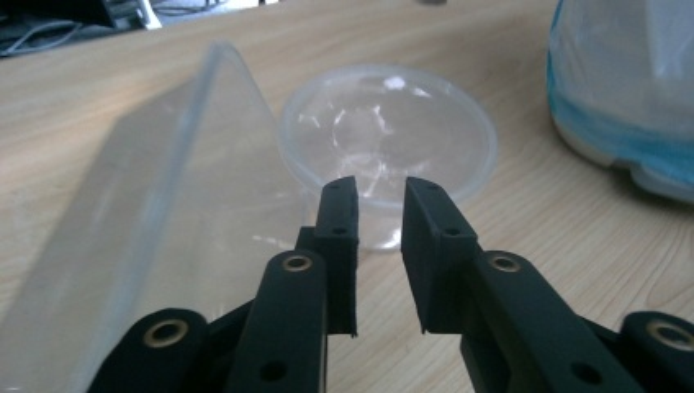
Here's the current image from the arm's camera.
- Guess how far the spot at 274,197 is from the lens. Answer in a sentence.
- I'd say 245mm.
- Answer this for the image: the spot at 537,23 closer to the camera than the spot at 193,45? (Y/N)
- N
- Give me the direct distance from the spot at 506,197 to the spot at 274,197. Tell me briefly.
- About 165mm.
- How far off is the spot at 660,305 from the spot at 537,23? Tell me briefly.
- Roughly 364mm in a straight line.
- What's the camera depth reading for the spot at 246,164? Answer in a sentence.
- I'd estimate 263mm.
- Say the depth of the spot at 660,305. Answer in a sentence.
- The spot at 660,305 sits about 207mm away.
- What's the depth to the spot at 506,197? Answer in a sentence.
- It's roughly 254mm from the lens.
